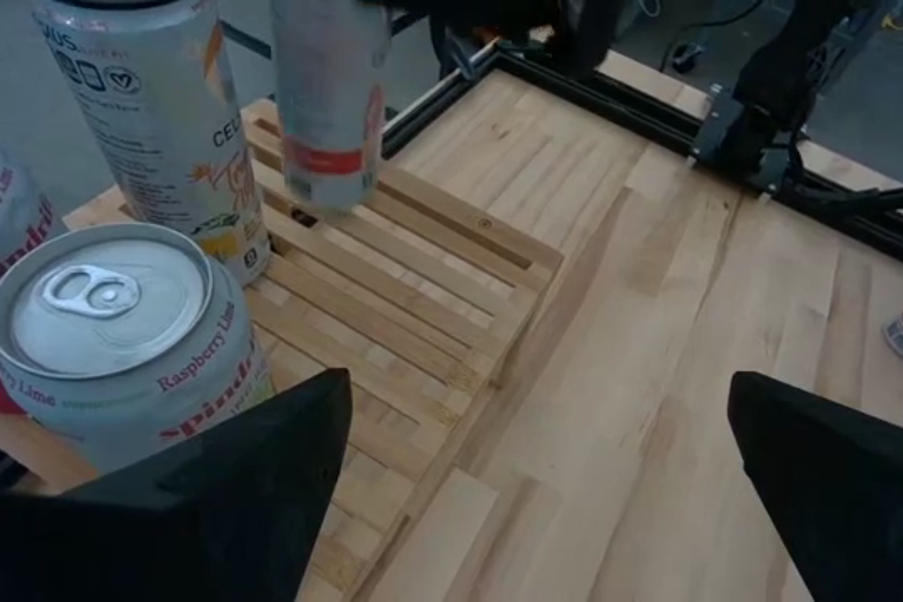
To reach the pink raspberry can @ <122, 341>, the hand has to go left.
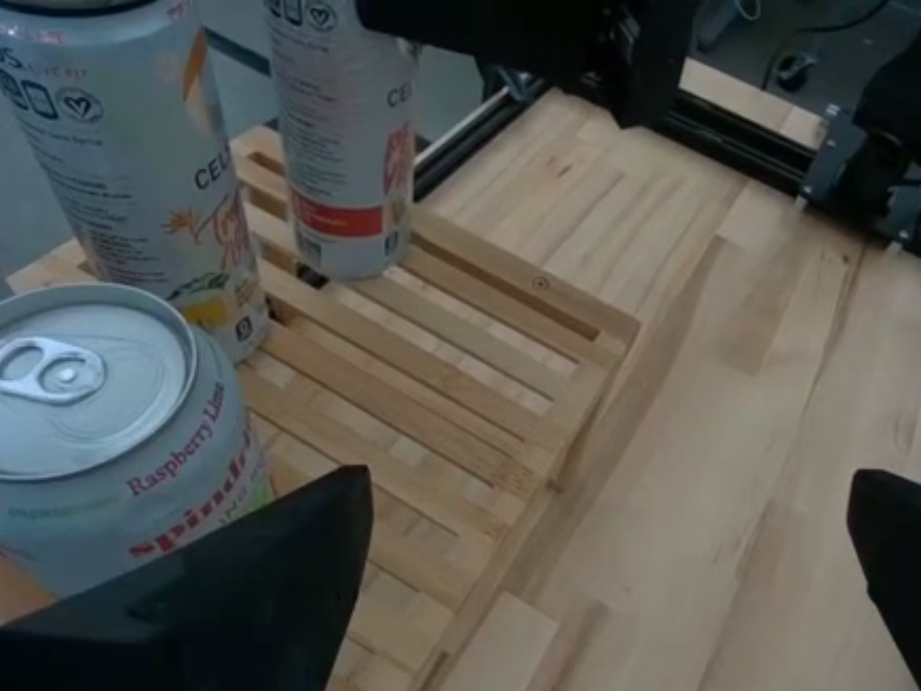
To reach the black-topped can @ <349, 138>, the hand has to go left.
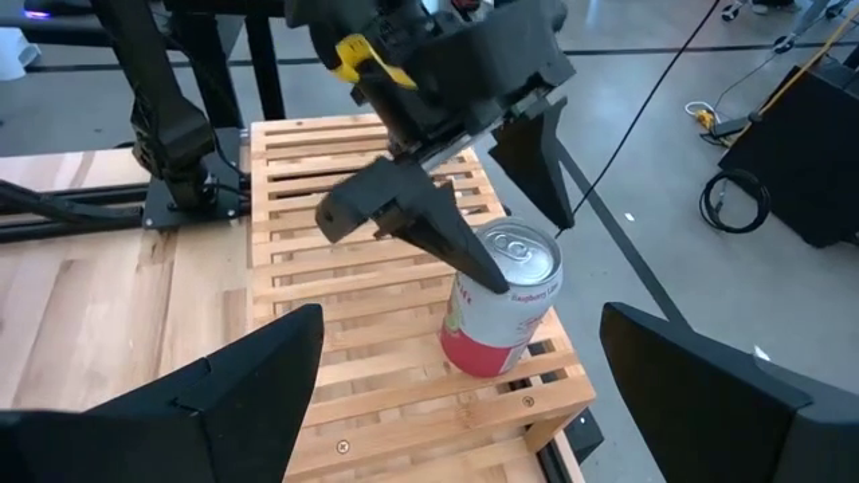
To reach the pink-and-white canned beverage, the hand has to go right.
